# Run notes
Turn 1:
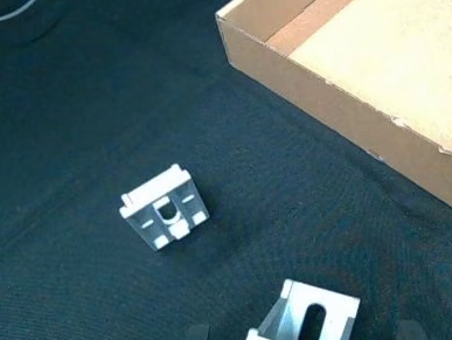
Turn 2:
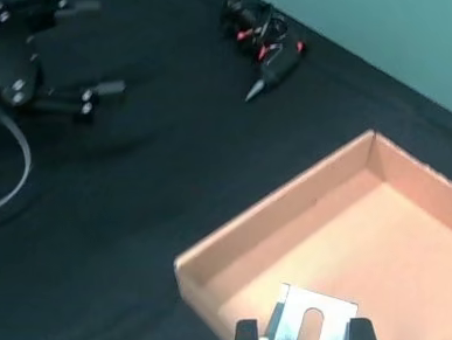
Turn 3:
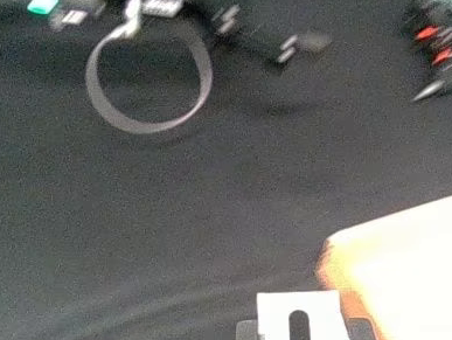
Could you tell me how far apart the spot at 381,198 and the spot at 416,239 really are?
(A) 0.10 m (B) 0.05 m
(B) 0.05 m
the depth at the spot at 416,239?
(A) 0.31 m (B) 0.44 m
(A) 0.31 m
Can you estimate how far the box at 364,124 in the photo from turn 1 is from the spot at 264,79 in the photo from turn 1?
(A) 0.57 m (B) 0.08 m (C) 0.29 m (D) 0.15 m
(B) 0.08 m
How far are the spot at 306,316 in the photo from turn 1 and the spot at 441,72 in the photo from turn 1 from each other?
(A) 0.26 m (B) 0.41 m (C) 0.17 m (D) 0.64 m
(C) 0.17 m
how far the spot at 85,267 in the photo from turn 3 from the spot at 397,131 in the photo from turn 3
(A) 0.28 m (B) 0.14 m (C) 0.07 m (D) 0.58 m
(A) 0.28 m
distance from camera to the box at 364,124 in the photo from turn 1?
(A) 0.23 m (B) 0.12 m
(A) 0.23 m
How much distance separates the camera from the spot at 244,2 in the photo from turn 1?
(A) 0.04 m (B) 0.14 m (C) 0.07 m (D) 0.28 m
(D) 0.28 m
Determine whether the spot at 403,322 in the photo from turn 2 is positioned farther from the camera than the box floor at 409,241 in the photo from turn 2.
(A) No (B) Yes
(A) No
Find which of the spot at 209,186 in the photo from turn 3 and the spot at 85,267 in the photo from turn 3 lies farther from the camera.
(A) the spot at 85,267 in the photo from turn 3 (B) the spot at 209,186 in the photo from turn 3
(B) the spot at 209,186 in the photo from turn 3
